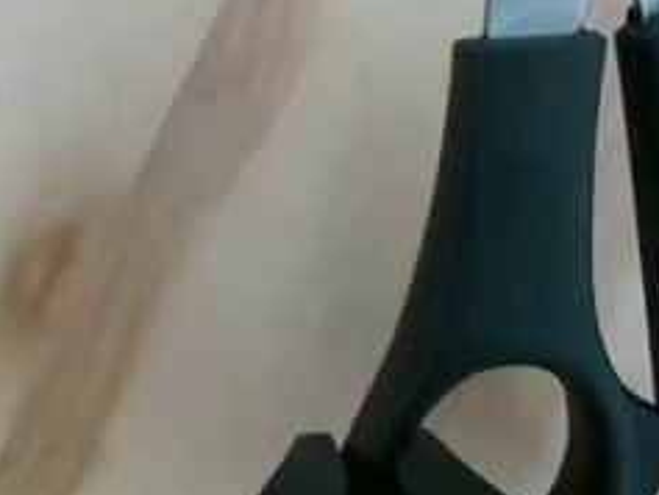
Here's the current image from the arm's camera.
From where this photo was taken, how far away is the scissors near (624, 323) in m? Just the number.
0.141

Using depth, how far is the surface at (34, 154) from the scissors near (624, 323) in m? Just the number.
0.090

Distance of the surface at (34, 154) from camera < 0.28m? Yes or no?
Yes.

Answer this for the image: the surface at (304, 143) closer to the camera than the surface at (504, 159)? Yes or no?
No.

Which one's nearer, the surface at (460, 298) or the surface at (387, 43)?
surface at (460, 298)

